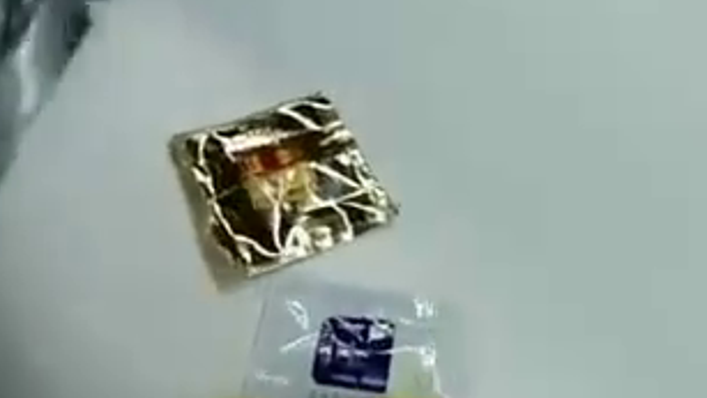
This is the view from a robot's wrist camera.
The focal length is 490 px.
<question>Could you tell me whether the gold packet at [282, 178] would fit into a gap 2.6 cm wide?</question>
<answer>nope</answer>
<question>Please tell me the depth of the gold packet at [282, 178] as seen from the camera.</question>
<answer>167 mm</answer>
